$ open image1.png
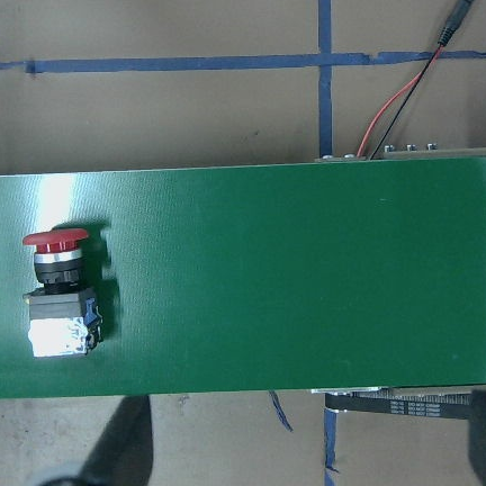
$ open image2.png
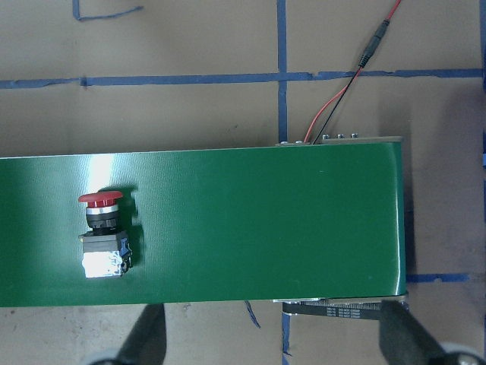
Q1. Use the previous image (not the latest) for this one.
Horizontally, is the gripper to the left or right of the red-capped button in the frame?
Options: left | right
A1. right

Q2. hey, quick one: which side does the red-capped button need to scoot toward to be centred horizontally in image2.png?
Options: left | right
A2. right

